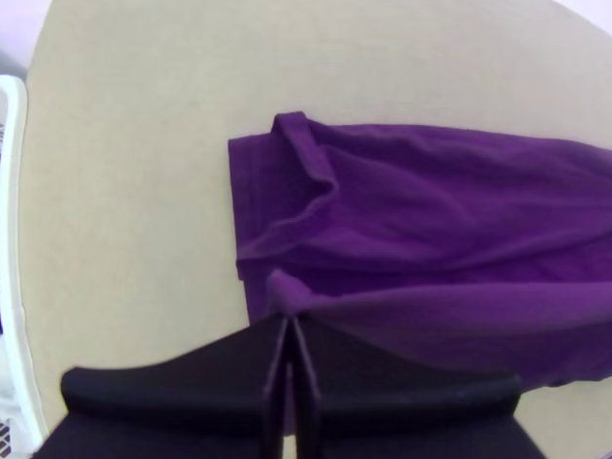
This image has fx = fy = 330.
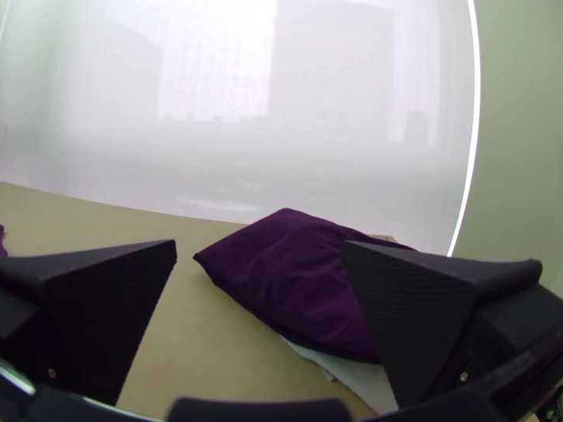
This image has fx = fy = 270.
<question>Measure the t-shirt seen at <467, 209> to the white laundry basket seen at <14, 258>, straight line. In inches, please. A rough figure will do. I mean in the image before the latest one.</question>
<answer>Approx. 15 inches.</answer>
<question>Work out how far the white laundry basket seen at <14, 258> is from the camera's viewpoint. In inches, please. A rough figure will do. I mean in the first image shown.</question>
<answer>Approx. 8 inches.</answer>
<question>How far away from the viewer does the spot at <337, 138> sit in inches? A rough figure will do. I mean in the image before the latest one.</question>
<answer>Approx. 8 inches.</answer>
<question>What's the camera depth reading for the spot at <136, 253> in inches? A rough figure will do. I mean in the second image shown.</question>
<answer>Approx. 3 inches.</answer>
